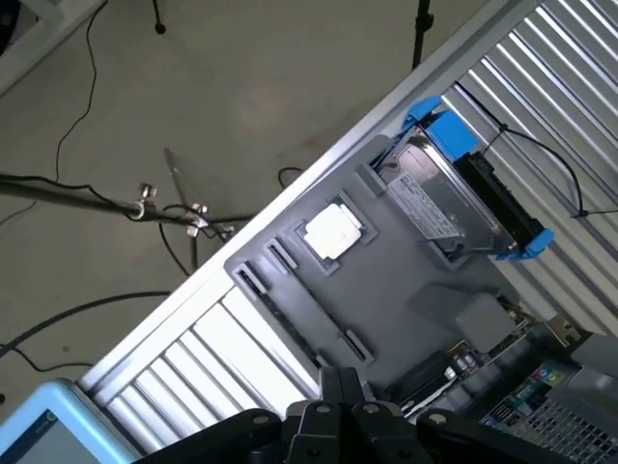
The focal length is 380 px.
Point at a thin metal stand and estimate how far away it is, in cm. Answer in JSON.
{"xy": [77, 199], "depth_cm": 39.5}
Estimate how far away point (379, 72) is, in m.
1.25
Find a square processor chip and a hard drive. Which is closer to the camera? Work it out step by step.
Square processor chip: at (333, 233), depth ≈ 35.8 cm
Hard drive: at (435, 202), depth ≈ 27.1 cm
Comparison: 27.1 < 35.8
Answer: hard drive
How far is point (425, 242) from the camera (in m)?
0.35
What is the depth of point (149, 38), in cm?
126.2
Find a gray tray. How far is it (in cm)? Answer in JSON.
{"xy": [406, 281], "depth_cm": 36.9}
